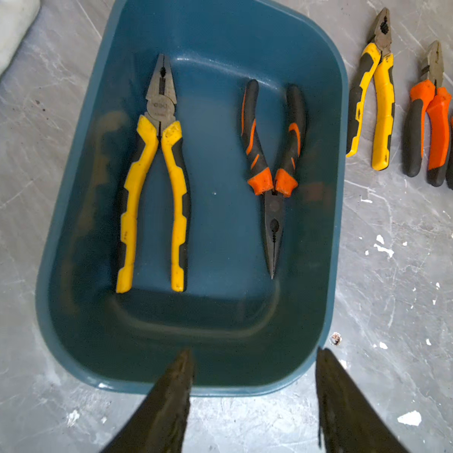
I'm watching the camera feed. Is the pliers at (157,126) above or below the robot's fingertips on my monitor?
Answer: In the picture, the pliers at (157,126) is above the robot's fingertips.
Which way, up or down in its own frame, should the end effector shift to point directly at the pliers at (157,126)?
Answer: It's up in the gripper's frame.
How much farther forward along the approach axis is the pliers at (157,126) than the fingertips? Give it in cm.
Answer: 14.3cm.
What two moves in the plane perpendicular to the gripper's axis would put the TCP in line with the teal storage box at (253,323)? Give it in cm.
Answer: Go 0.1cm to the right and 7.7cm down.
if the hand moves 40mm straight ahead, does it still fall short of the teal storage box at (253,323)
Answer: Yes.
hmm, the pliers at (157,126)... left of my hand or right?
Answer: For the pliers at (157,126), it's left.
